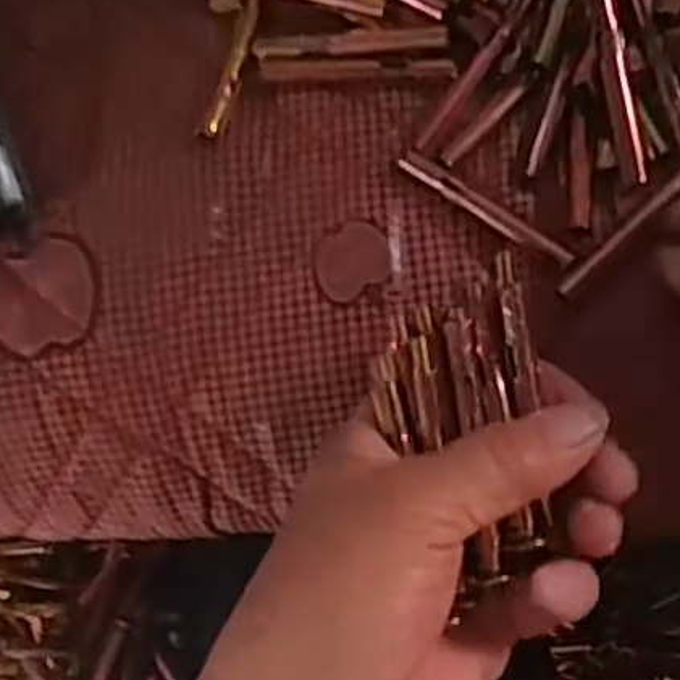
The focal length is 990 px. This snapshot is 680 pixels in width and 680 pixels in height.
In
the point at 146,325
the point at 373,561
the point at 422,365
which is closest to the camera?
the point at 373,561

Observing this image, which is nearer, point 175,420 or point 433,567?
point 433,567

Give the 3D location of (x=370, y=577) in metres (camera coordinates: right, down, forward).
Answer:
(0.007, 0.051, 0.209)

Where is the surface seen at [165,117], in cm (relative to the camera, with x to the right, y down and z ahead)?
(-5.3, -6.7, 30.4)

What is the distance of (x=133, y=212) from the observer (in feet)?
0.970

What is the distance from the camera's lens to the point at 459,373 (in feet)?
0.814

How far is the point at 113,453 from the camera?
300mm

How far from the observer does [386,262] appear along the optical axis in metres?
0.291

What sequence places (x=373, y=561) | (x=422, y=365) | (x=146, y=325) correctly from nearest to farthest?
(x=373, y=561)
(x=422, y=365)
(x=146, y=325)

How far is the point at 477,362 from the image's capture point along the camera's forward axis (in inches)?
9.87

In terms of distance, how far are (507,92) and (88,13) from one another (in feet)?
0.440

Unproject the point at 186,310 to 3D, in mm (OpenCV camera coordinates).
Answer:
(-45, -8, 292)

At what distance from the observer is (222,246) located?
29.4 cm

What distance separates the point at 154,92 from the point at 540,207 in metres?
0.122

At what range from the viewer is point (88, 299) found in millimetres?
291

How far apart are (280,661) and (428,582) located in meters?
0.037

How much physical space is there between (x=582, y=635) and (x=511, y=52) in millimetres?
491

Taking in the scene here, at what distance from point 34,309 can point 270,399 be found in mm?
75

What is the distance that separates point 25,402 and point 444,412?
0.128 m

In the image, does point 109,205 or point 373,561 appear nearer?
point 373,561

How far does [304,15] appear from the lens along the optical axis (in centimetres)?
30.7

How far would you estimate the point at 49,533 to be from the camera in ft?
1.049

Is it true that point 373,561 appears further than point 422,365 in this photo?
No
